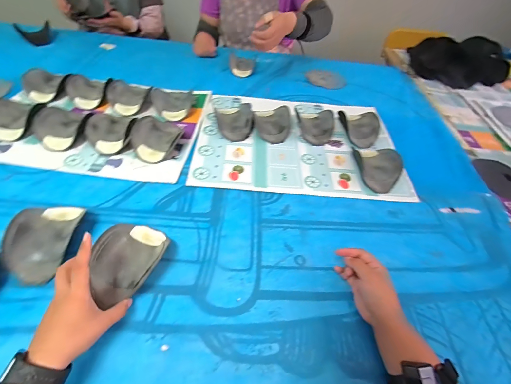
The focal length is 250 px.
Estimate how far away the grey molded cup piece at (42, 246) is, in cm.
43.6
